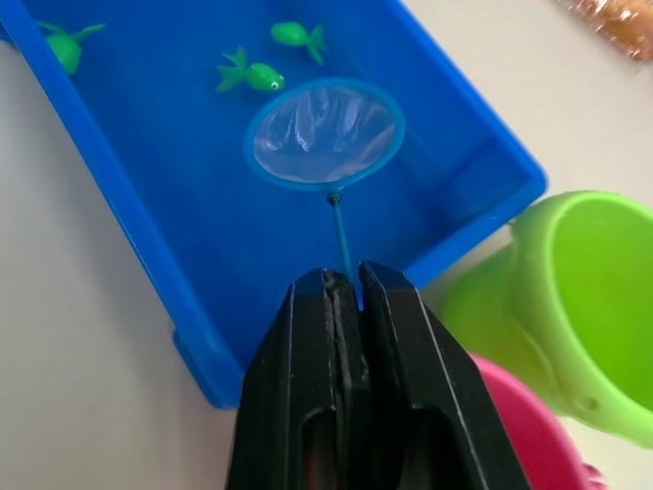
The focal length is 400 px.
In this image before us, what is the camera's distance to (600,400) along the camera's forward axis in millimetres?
149

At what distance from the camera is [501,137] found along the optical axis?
0.210m

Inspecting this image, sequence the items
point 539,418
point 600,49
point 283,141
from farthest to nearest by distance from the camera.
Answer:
point 600,49
point 283,141
point 539,418

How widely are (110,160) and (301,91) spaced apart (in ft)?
0.303

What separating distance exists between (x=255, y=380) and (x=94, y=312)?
0.161 m

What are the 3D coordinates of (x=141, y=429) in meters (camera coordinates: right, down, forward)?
(-0.083, 0.084, 0.176)

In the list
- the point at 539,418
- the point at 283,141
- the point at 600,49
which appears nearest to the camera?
the point at 539,418

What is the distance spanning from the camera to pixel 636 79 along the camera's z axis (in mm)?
405

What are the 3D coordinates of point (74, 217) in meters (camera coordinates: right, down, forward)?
(-0.127, -0.012, 0.199)

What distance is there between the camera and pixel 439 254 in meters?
0.183

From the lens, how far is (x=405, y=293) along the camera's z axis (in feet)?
0.240

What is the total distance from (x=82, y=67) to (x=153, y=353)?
0.533ft

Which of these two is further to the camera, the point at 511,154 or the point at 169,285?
the point at 511,154

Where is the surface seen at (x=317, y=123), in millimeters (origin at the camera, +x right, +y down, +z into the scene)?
(-5, -56, 190)

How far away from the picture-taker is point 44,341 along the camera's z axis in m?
0.177

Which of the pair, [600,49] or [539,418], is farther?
[600,49]

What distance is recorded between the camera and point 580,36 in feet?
1.337

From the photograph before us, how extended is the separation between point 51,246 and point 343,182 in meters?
0.145

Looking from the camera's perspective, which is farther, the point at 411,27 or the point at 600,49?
the point at 600,49

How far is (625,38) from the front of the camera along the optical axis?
1.381ft

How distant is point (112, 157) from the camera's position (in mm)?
153

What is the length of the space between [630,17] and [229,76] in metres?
0.442

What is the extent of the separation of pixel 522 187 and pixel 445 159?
0.051 meters
